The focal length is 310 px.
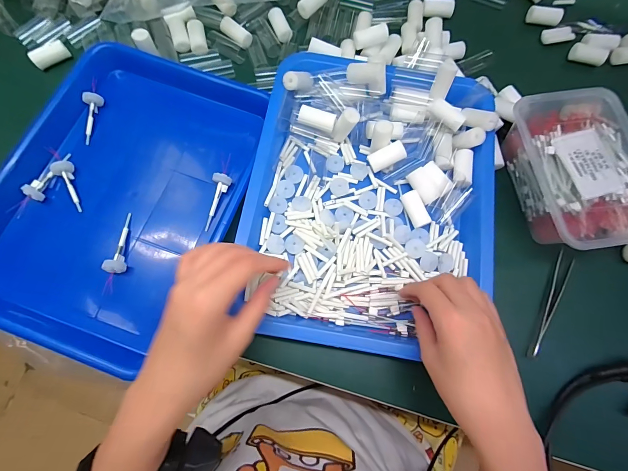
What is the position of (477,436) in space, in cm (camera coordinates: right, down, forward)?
(11.8, 14.4, 22.3)

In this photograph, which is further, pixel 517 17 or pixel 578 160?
pixel 517 17

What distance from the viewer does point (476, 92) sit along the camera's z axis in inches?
14.36

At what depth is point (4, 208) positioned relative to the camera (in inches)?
13.28

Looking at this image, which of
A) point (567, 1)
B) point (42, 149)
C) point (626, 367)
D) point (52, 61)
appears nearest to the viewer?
point (626, 367)

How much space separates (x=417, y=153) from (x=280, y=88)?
17.9 centimetres

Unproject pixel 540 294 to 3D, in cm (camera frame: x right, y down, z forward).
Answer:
(25.1, 6.5, 34.1)

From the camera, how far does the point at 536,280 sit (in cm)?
35.2

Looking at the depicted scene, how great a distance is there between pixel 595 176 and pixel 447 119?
0.155 m

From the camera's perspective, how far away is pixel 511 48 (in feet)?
1.436

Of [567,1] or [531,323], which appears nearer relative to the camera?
[531,323]

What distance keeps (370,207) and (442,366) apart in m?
0.178

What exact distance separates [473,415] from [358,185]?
245 millimetres

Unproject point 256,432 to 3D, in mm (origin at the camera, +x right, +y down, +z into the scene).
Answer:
(-67, 230, 364)

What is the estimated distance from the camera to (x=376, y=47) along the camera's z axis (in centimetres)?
40.9

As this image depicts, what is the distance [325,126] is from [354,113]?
1.41 inches

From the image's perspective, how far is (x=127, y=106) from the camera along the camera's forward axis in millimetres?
408

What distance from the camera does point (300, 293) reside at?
32.2cm

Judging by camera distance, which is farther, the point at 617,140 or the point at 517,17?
the point at 517,17

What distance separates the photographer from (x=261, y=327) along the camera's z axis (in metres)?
0.299

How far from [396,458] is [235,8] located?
63.6cm

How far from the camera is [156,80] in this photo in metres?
0.418

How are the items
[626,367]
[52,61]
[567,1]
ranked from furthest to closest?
[567,1] > [52,61] > [626,367]
